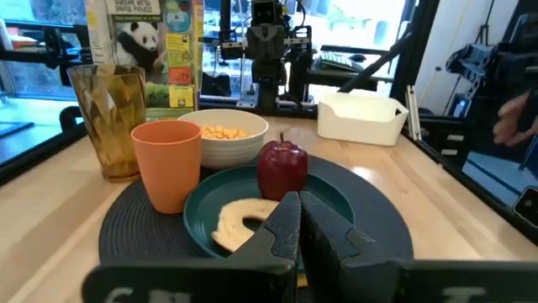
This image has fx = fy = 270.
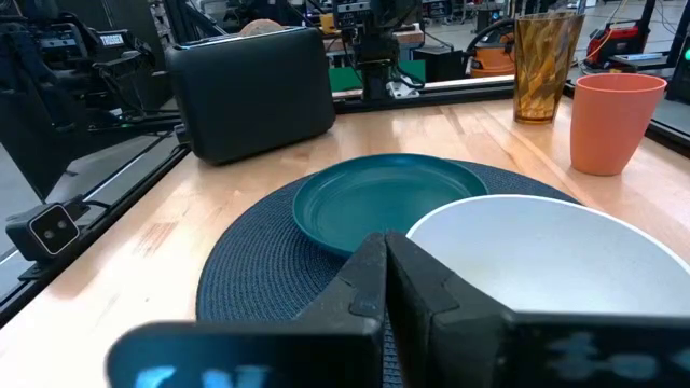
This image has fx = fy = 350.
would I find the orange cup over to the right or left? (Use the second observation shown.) right
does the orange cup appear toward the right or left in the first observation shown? left
